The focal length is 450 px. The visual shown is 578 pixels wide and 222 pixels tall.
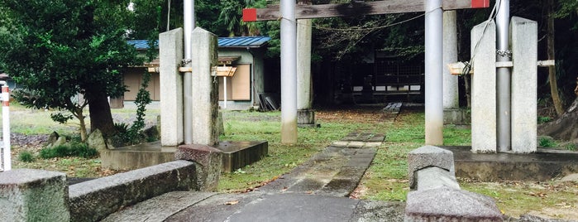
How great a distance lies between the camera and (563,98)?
14.6 meters

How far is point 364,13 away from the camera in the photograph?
32.0 feet

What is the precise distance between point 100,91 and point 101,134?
0.94m

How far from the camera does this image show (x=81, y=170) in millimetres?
7711

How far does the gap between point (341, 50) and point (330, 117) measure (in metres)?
4.29

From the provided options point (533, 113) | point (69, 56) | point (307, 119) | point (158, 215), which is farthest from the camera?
point (307, 119)

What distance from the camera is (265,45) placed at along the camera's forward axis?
22.9m

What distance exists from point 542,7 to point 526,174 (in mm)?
10222

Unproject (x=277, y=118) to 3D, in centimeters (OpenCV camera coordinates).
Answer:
(-47, 29, 1864)

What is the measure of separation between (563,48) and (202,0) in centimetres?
1978

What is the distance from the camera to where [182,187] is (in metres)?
4.60

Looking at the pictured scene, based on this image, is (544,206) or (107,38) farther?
(107,38)

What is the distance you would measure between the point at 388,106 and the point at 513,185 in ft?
55.8

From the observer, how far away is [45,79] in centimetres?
862

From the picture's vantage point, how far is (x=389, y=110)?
20.7 m

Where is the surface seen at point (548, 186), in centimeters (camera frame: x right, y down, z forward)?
(329, 96, 575)

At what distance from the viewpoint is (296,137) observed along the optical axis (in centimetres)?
1041

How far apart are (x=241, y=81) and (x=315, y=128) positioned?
9.65 m

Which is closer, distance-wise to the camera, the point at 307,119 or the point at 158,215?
the point at 158,215

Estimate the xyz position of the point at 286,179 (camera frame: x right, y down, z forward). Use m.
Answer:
(-0.03, 0.96, 6.38)

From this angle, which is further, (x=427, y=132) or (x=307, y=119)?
(x=307, y=119)

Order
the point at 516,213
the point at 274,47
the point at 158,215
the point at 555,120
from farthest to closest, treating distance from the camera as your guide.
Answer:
the point at 274,47, the point at 555,120, the point at 516,213, the point at 158,215

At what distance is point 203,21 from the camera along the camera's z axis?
29.2m
